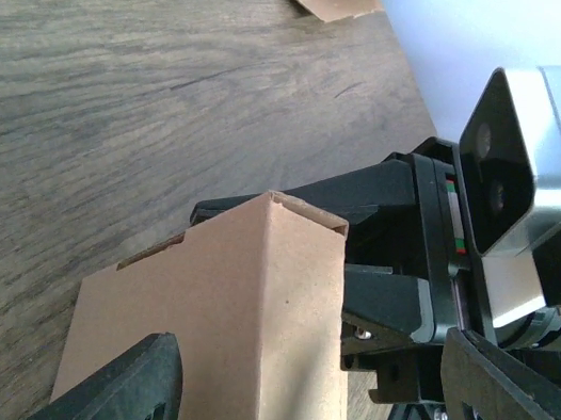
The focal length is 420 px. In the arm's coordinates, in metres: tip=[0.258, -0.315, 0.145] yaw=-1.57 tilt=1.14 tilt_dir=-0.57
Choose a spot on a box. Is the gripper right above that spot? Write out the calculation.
Box: at (244, 286)
Going straight down, the gripper lands at: (301, 357)
Gap right in the image: about -0.012 m
Gap up in the image: about 0.016 m
Image right, in the arm's axes = (cos(yaw), sin(yaw)) = (cos(-1.57), sin(-1.57)) = (0.001, -1.000)
Image up, in the arm's axes = (-sin(yaw), cos(yaw)) = (1.000, 0.001)
Move = gap right * image right + gap up * image up = -0.012 * (0.001, -1.000) + 0.016 * (1.000, 0.001) = (0.016, 0.012) m
New position = tip + move = (0.258, -0.315) + (0.016, 0.012) = (0.274, -0.303) m
Distance to move = sqrt(0.016^2 + 0.012^2) = 0.02000 m
Lined up (within 0.02 m)? 0.02000 >= 0.02, so no
